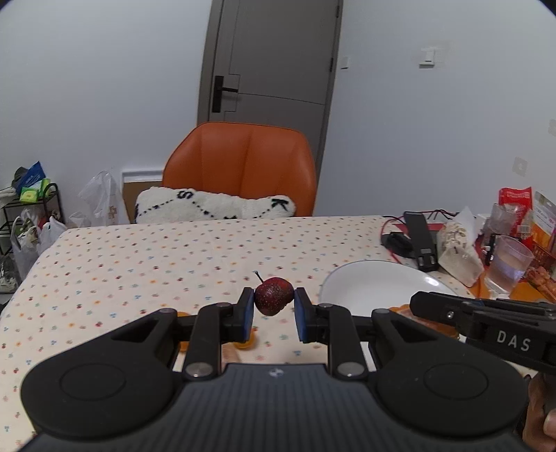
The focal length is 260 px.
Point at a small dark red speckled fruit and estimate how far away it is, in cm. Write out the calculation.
Location: (273, 296)
Opposite edges: (273, 315), (274, 277)
Span in the image = sqrt((274 - 273)**2 + (315 - 277)**2) = 38 px
Physical span ~ 2.3 cm
Distance from the camera = focal length * physical span / span in the image = 260 * 2.3 / 38 = 15.7 cm
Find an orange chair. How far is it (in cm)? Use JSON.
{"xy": [240, 163], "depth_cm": 80.2}
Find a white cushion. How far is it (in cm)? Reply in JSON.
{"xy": [215, 207], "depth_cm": 71.2}
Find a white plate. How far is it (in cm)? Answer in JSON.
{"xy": [368, 278], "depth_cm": 32.8}
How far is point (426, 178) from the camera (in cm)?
97.3
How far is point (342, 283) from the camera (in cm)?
30.7
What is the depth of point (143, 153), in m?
1.43
